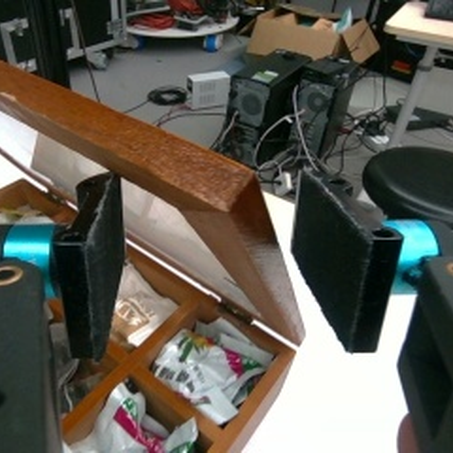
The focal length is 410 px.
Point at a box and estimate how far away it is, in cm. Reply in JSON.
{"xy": [293, 29], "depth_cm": 222.2}
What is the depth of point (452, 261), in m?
0.074
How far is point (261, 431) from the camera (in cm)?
24.7
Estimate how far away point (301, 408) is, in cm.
25.8
